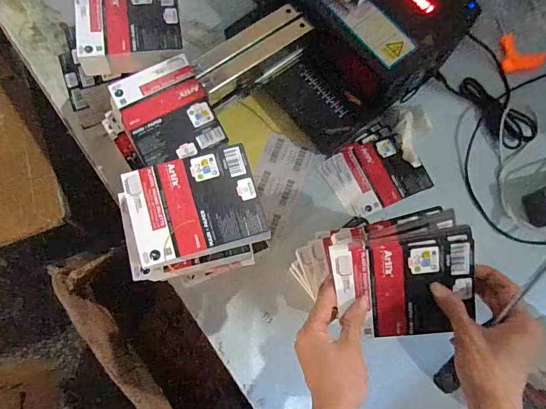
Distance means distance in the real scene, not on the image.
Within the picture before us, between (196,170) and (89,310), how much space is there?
46.0 centimetres

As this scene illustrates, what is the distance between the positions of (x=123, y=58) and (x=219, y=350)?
1.352 feet

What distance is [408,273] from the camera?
0.391 metres

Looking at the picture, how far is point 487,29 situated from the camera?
0.698 metres

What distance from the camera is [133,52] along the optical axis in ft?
1.620

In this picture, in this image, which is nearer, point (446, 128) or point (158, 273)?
point (158, 273)

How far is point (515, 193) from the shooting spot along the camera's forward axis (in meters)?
0.627

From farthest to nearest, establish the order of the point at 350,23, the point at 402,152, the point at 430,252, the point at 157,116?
the point at 402,152
the point at 350,23
the point at 157,116
the point at 430,252

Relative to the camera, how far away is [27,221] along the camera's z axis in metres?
0.798

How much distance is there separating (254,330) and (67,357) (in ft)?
2.704

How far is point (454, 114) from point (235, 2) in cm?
42.1

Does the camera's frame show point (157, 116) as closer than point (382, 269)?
No

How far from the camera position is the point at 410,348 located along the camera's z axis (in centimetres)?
56.7

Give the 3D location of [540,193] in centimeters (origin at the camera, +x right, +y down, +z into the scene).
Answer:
(38.4, -1.4, 60.0)

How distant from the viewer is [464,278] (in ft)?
1.287

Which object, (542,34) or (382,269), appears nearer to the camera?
(382,269)

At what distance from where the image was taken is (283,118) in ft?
2.113

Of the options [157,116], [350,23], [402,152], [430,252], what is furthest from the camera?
[402,152]

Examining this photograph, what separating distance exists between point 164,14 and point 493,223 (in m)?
0.551

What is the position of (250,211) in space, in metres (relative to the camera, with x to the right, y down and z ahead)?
(-0.024, 0.008, 0.400)

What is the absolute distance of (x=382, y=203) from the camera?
0.613 m

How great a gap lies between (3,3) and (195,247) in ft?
2.070

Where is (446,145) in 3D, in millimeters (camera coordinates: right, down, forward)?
(269, -91, 646)
